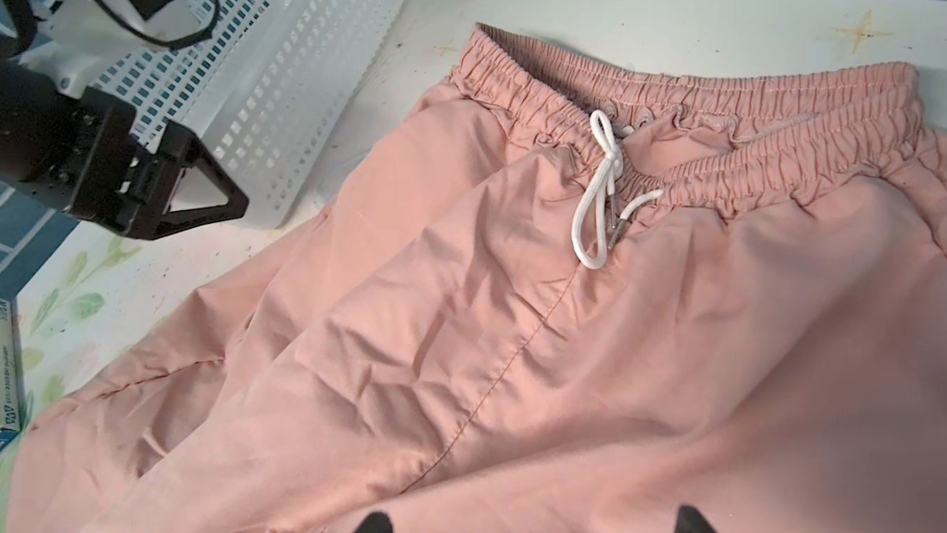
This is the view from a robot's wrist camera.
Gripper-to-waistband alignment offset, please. Right 16.7 centimetres and up 2.8 centimetres
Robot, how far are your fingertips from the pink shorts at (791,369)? 19.8 centimetres
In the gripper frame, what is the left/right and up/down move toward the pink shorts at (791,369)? Right 13.7 centimetres and down 6.7 centimetres
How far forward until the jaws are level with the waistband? 20.5 centimetres
